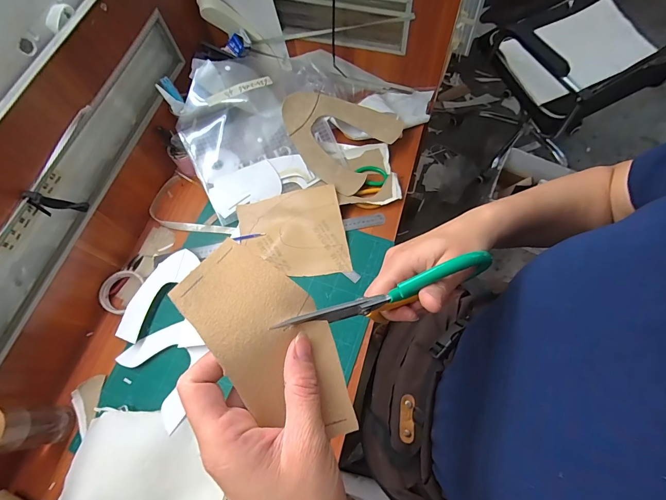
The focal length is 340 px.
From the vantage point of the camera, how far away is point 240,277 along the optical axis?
0.220m

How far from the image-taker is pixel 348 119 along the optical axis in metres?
0.812

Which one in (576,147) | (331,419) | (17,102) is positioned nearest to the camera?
(331,419)

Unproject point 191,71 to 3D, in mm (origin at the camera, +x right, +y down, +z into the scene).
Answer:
(-330, -416, 795)

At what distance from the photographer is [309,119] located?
31.15 inches

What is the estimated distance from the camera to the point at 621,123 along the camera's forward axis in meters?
1.629

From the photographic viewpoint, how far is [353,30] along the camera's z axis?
741mm

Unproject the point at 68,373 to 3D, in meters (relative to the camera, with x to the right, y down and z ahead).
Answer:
(-0.521, 0.243, 0.671)

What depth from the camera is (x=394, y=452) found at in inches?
16.87

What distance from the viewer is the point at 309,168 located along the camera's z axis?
791mm

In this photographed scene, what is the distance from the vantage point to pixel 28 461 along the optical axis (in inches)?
25.19

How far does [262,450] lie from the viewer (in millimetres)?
175

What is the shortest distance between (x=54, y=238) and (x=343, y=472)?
993 mm

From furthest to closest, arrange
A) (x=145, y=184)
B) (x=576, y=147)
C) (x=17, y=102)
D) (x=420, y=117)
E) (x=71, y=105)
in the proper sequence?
1. (x=576, y=147)
2. (x=420, y=117)
3. (x=145, y=184)
4. (x=71, y=105)
5. (x=17, y=102)

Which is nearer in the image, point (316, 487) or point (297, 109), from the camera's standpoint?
point (316, 487)

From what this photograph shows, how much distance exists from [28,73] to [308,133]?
48.6 cm

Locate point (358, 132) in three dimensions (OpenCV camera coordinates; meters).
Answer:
(0.060, -0.276, 0.801)

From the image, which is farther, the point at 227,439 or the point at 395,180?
the point at 395,180

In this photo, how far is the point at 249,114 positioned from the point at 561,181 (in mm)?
677

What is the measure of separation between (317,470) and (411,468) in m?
0.298

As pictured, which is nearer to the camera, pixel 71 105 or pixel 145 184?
pixel 71 105

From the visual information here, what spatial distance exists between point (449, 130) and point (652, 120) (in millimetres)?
955

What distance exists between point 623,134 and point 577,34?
0.767 m
